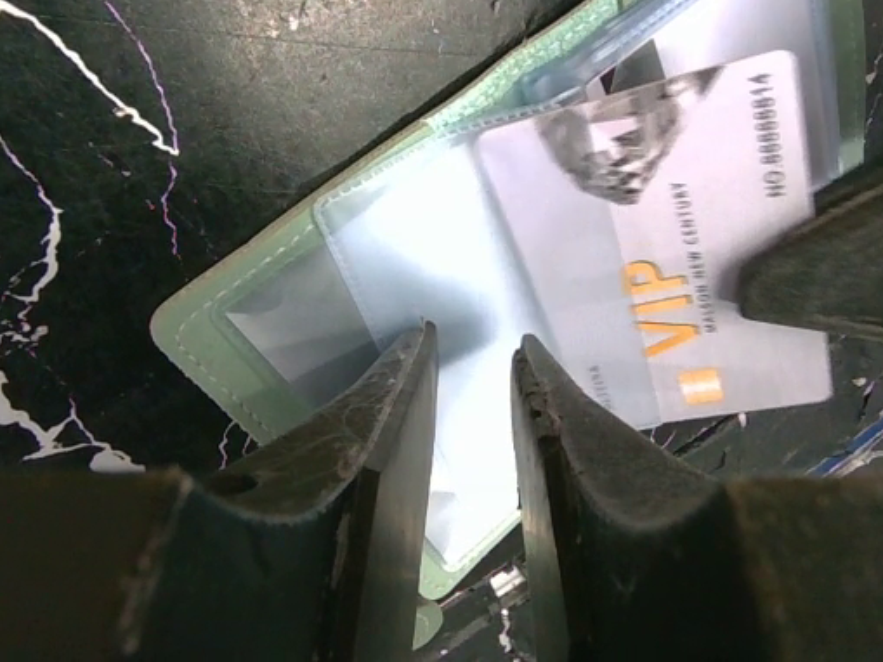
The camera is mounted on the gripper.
Along the approach axis only, how far from the fingertips to the pale credit card at <647, 181>?
Answer:
Approximately 14 mm
How much space is there between your fingertips and the card holder at <274, 297>?
Answer:
Approximately 40 mm
how far left or right do the fingers have to go to be in line with the pale credit card at <647, 181>
Answer:
33 mm right
